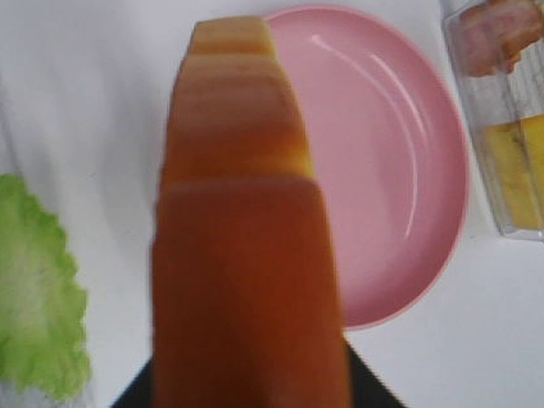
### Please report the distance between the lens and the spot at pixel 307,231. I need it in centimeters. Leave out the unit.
6.6

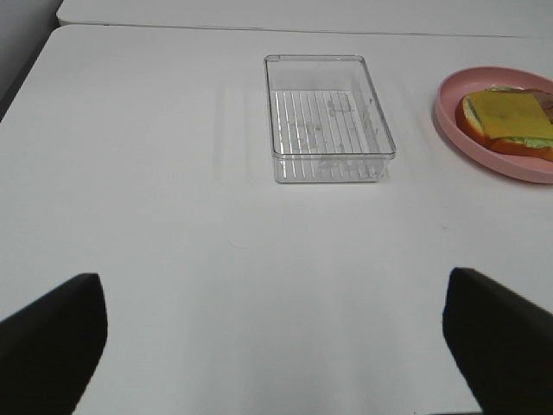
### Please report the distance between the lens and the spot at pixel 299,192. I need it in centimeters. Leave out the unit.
46.6

